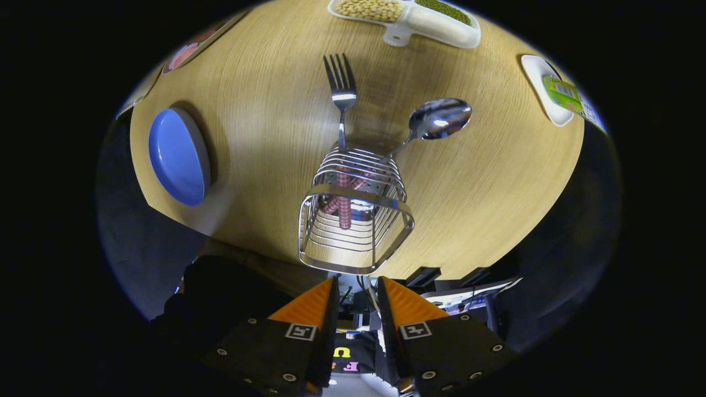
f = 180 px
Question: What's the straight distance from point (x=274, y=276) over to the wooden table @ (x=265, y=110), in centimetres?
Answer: 36.9 cm.

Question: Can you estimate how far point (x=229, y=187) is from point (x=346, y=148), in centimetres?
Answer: 19.9 cm.

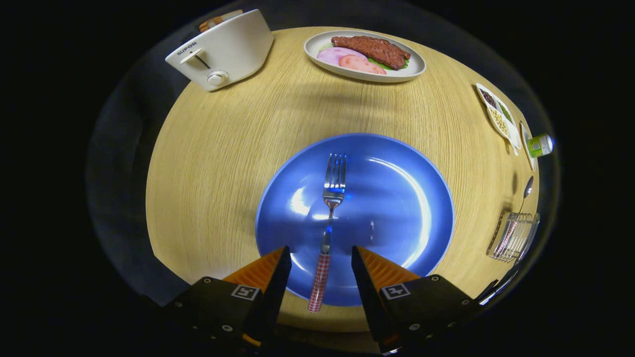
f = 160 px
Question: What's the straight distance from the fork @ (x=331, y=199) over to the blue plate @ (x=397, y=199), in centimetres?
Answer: 7.0 cm.

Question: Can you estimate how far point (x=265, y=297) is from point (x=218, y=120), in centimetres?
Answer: 26.8 cm.

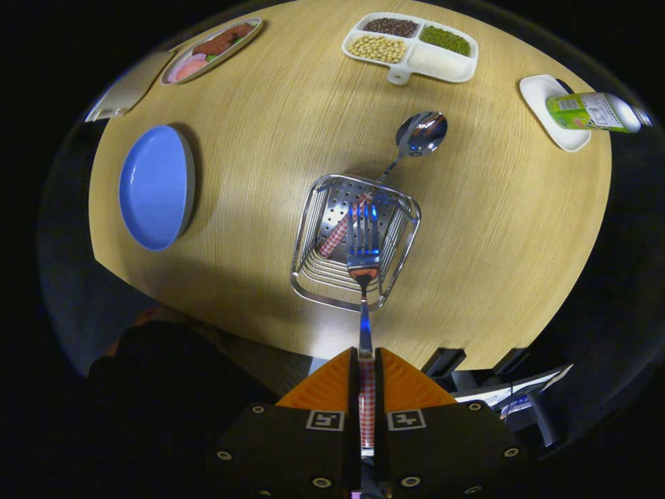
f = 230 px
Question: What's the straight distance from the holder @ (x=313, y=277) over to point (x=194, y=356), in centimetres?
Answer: 24.7 cm.

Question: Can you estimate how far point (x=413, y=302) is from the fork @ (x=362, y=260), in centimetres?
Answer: 16.1 cm.

